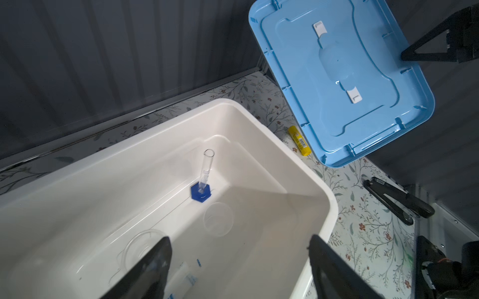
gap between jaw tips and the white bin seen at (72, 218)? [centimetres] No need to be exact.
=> 21
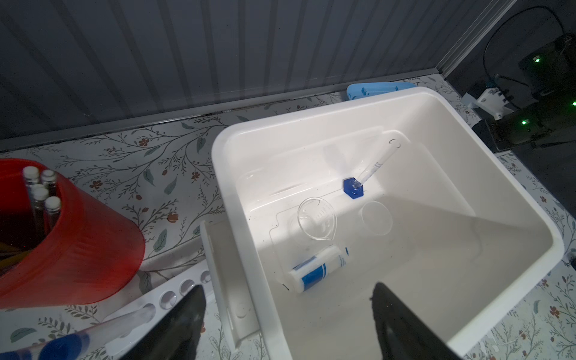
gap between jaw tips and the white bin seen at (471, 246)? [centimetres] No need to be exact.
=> 32
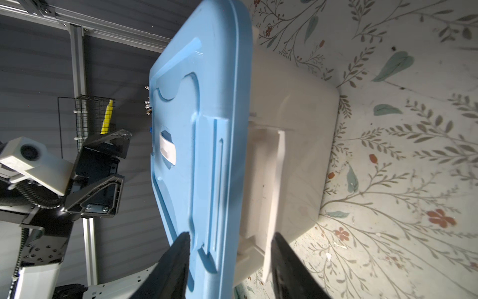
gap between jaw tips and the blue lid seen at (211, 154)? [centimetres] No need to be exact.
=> 5
